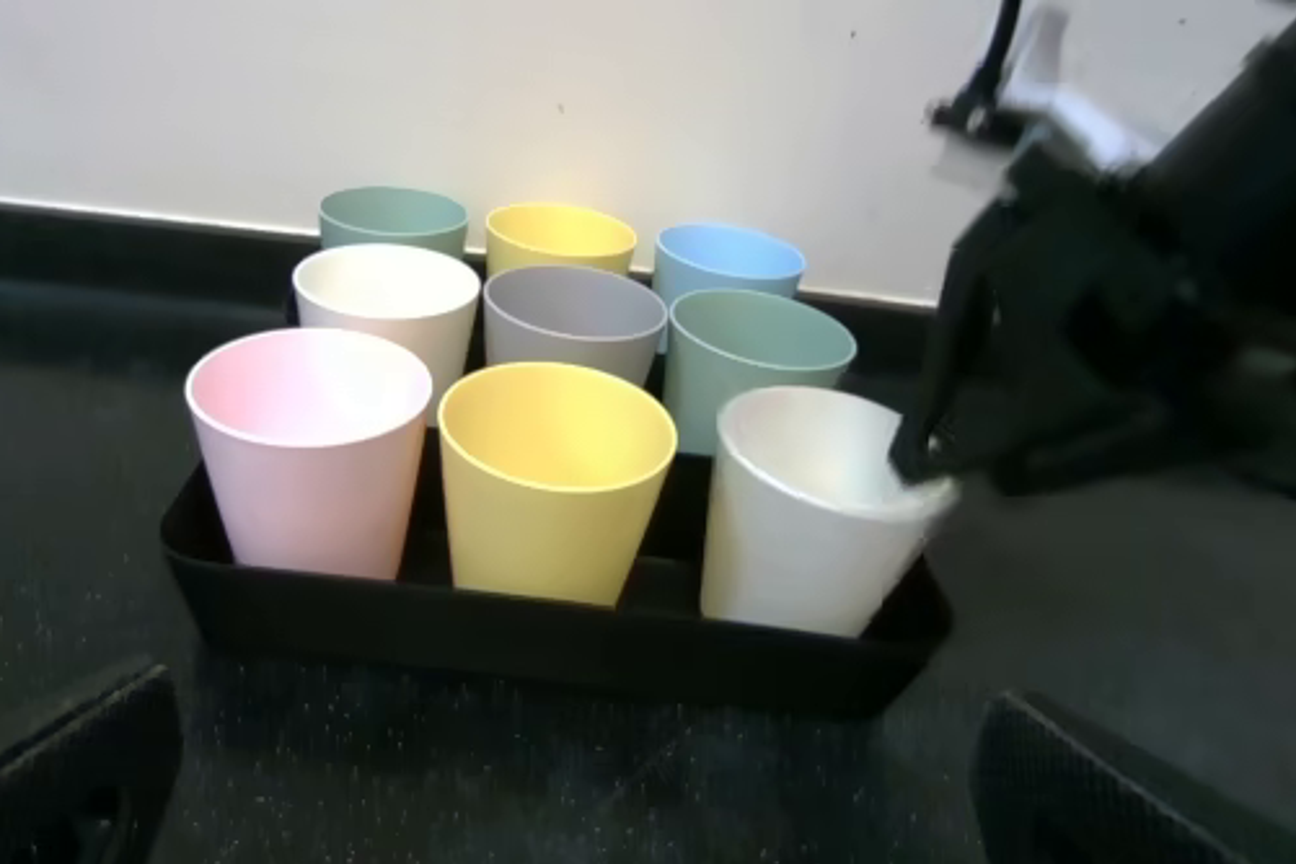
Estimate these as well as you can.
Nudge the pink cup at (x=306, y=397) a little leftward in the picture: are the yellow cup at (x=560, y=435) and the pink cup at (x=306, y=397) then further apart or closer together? further apart
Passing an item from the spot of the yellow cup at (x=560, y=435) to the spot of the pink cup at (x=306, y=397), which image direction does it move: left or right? left
